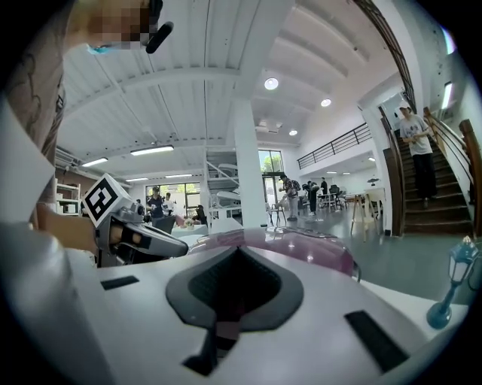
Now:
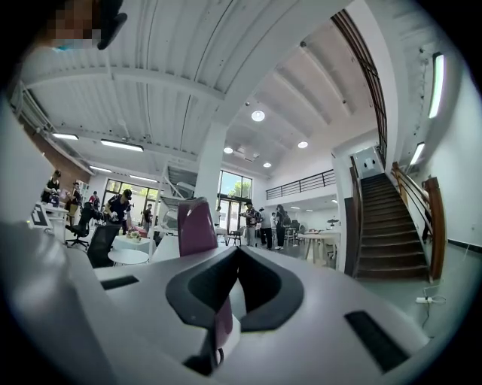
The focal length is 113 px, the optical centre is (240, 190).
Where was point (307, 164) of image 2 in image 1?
[335, 123]
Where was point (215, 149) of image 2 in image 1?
[246, 124]
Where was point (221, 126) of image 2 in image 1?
[243, 102]
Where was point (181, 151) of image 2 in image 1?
[208, 139]
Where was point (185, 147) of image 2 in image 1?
[211, 134]
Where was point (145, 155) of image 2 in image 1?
[176, 153]
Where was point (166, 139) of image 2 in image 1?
[192, 132]
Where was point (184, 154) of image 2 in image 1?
[212, 141]
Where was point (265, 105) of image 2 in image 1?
[274, 71]
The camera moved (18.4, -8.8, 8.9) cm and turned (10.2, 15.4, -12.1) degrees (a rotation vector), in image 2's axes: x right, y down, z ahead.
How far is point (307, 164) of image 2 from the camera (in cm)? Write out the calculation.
Match in image 1: (335, 123)
Lens distortion: too large to triangulate
Depth ≈ 606.5 cm
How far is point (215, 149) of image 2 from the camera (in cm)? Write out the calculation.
Match in image 1: (246, 124)
Lens distortion: too large to triangulate
Depth ≈ 151.4 cm
